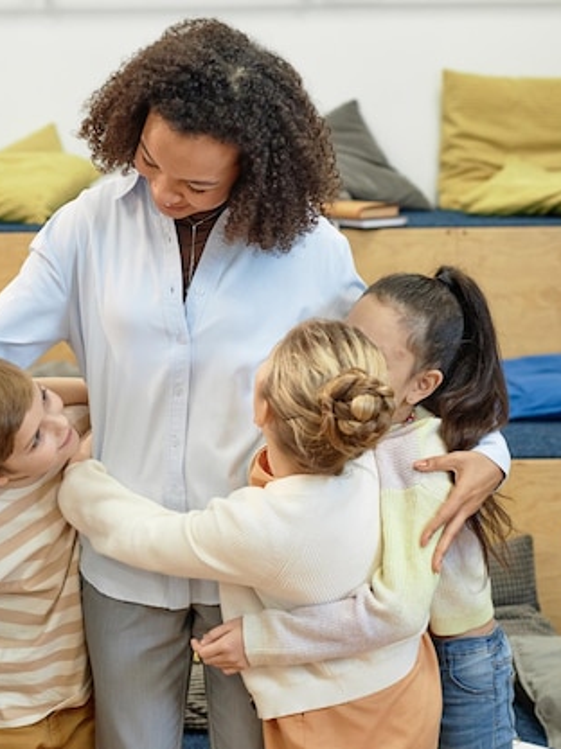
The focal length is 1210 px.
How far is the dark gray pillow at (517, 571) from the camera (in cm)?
264.5
